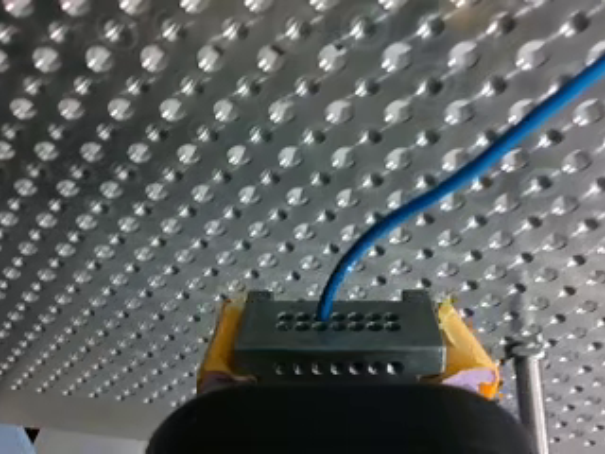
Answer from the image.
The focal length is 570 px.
Input: Which has the lower depth value, pixel (x=159, y=57) or the tabletop at (x=114, y=190)? Tell me briefly.
Output: pixel (x=159, y=57)
Input: Pixel (x=14, y=415): more than 30 cm from the lens or not? (yes/no)
Output: Yes
Input: Where along the depth axis is pixel (x=146, y=192), counting from the camera? Tell me briefly.
Output: Approximately 24.1 cm.
Input: Depth check: which is nearer the camera, pixel (x=239, y=184) or pixel (x=38, y=19)? Answer in a sentence.
Output: Pixel (x=38, y=19) sits closer.
Input: Pixel (x=293, y=212) or pixel (x=600, y=50): which one is nearer the camera? Tell me briefly.
Output: Pixel (x=600, y=50), by the look of it.
